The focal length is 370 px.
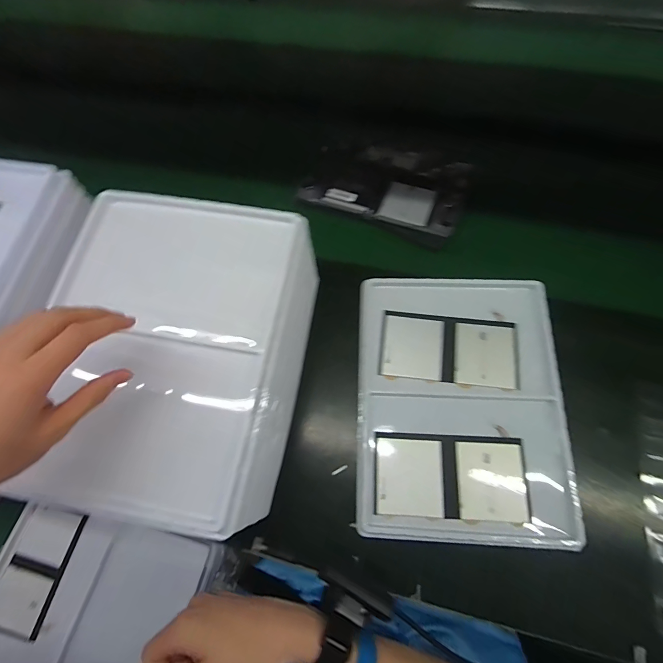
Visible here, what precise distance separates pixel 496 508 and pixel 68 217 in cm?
58.7

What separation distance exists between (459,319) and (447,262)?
0.597 meters

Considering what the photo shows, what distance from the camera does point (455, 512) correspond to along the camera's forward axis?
0.422 metres

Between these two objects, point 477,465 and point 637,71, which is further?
point 637,71

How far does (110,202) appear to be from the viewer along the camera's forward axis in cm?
42.4

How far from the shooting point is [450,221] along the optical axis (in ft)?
1.851

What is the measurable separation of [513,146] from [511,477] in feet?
2.678

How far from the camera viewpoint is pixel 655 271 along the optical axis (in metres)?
0.650

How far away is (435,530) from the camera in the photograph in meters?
0.416

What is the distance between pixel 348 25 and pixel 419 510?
46.33 inches

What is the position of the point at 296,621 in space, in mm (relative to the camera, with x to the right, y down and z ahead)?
(-30, 249, 319)

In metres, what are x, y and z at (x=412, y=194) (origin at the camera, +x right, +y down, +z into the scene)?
(0.127, -0.214, 0.582)

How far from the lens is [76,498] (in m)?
0.346

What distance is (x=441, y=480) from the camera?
43.5 cm

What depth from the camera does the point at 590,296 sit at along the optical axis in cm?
74.8

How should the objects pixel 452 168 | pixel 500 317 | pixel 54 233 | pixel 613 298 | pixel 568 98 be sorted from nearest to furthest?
pixel 54 233 → pixel 500 317 → pixel 452 168 → pixel 613 298 → pixel 568 98

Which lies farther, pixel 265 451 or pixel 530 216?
pixel 530 216

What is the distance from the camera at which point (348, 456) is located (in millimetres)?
456

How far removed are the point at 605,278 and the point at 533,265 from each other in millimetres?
169

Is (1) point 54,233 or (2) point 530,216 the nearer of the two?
(1) point 54,233

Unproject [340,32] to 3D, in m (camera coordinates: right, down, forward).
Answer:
(0.025, -0.806, 1.003)

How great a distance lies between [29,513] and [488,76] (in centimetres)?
125.8

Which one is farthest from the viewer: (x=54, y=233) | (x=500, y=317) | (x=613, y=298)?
(x=613, y=298)
